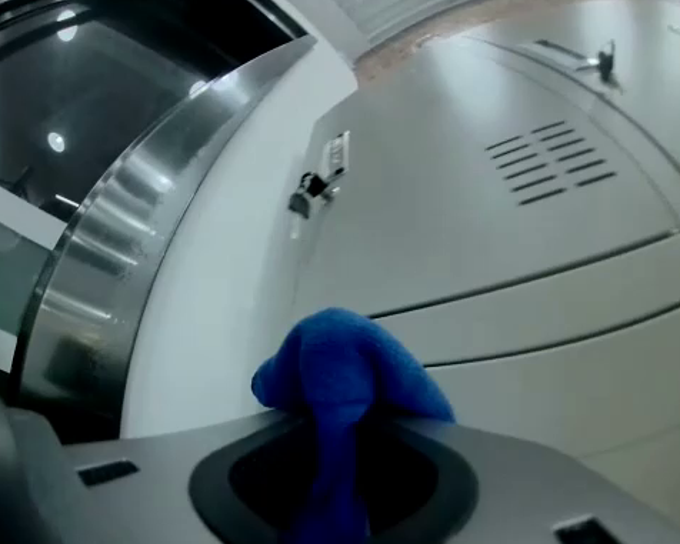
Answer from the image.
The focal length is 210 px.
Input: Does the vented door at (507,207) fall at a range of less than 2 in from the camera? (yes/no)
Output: No
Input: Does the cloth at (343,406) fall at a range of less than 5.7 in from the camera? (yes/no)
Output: Yes
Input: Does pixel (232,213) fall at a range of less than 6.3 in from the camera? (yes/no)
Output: No
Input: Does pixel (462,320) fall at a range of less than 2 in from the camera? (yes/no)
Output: No
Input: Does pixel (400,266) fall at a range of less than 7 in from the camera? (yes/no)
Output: Yes
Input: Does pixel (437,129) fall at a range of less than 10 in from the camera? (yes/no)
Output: Yes
